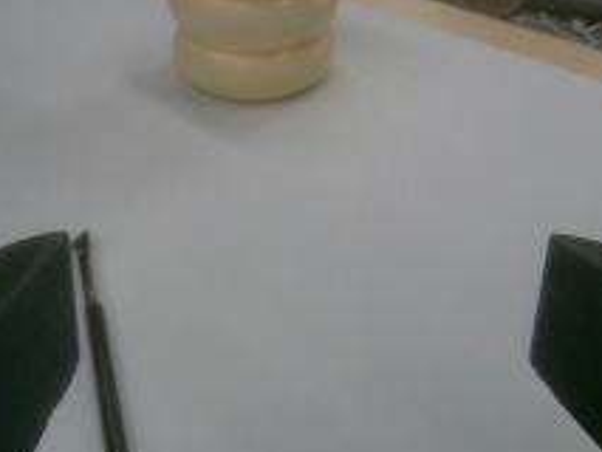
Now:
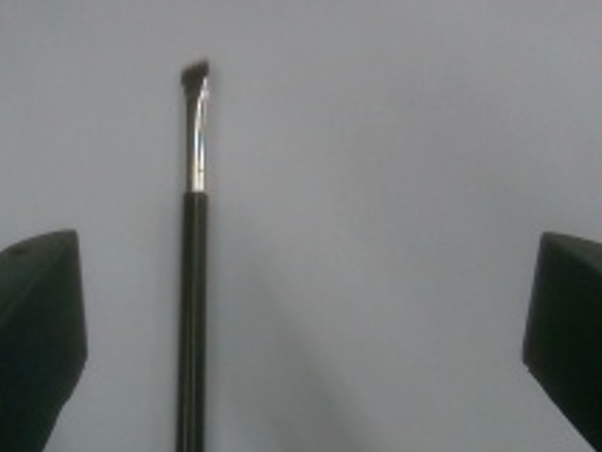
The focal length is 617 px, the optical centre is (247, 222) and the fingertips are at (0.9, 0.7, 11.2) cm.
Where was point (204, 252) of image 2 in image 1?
[106, 341]
